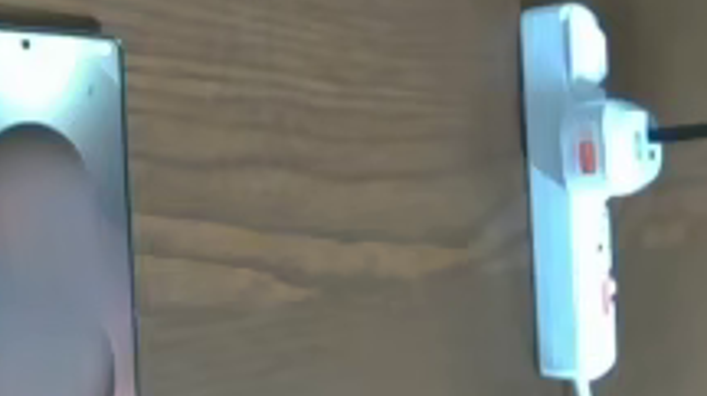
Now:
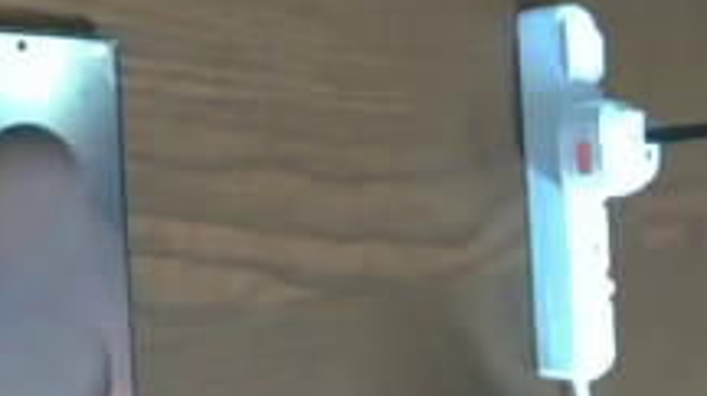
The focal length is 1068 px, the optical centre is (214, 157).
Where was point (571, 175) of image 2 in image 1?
[574, 174]
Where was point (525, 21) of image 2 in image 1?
[528, 19]
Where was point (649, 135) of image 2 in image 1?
[652, 135]
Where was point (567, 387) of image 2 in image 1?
[569, 387]
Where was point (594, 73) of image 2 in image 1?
[596, 72]
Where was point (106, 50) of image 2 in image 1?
[110, 49]
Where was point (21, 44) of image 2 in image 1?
[25, 42]
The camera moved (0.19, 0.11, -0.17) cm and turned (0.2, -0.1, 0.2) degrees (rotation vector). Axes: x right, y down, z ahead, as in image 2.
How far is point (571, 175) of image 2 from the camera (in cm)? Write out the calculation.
Same point in image 1: (574, 174)
Lens distortion: small
With the camera's turn undone = (574, 174) rotated by (-0.2, 0.1, -0.2) degrees = (576, 176)
Disparity in x = 576 − 571 = 5 px, too small to triangulate
Estimated depth ≈ 55.8 cm
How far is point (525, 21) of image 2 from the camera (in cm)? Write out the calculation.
Same point in image 1: (528, 19)
Lens distortion: small
With the camera's turn undone = (528, 19) rotated by (-0.2, 0.1, -0.2) degrees = (529, 22)
Disparity in x = 529 − 525 = 4 px, too small to triangulate
Estimated depth ≈ 58.6 cm
